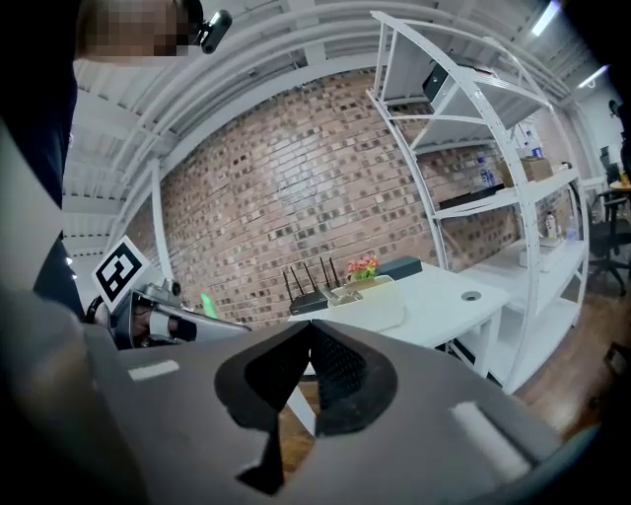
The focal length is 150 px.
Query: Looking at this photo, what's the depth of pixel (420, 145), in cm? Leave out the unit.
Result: 66.5
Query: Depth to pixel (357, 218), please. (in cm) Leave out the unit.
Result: 85.4
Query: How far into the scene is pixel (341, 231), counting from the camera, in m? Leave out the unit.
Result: 0.878
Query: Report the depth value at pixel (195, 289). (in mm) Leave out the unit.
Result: 1168
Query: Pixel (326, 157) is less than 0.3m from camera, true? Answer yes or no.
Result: no
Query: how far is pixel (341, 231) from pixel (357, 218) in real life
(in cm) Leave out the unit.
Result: 12.1
